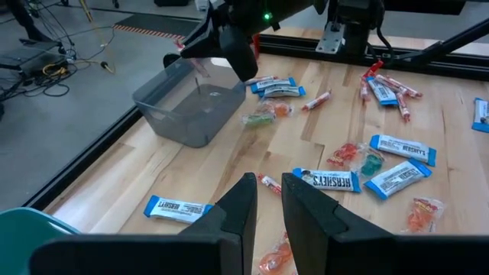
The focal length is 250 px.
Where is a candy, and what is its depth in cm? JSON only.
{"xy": [405, 174], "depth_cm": 34.6}
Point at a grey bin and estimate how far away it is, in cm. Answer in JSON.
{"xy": [187, 101], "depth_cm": 52.5}
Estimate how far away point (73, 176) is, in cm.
39.9
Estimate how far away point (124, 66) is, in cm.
256.9
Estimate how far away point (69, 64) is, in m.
2.702
